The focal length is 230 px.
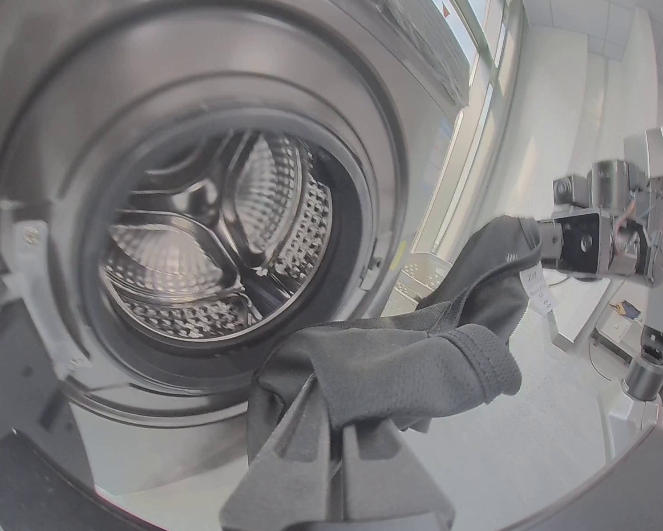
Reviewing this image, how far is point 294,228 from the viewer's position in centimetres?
58.0

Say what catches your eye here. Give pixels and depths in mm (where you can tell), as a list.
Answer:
- drum (216, 246): 472 mm
- dark garment (402, 363)

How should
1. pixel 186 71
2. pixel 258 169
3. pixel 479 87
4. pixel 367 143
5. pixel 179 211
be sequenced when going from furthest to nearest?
pixel 479 87 > pixel 258 169 > pixel 179 211 > pixel 367 143 > pixel 186 71

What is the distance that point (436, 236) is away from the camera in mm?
1953

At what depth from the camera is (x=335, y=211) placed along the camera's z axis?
0.327 meters

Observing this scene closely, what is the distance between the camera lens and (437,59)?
7.93 inches

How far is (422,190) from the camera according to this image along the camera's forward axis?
1.122 feet

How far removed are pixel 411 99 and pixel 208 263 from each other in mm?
495

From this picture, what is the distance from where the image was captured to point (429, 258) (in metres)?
1.003

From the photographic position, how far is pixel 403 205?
1.071 feet

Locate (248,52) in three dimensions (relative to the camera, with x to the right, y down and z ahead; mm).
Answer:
(-57, -143, 113)

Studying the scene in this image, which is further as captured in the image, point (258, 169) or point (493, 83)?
point (493, 83)

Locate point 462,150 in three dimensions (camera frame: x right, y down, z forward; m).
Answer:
(1.082, -0.935, 1.610)

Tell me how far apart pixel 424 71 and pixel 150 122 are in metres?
0.286

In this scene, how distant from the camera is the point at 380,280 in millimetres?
393

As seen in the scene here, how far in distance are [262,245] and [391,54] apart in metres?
0.491

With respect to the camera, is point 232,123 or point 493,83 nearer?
point 232,123

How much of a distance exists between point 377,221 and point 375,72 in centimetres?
18.5
